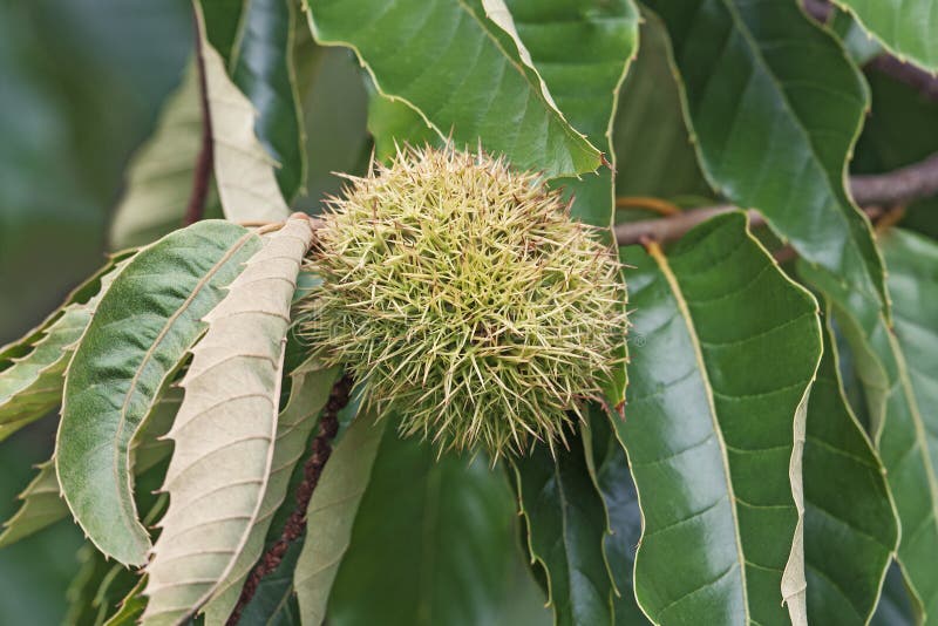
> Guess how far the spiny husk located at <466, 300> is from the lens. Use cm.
31.8 cm
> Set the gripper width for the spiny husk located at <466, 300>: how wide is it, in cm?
7.1 cm
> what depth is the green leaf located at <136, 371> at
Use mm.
316 mm
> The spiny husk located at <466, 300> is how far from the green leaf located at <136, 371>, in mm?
70 mm
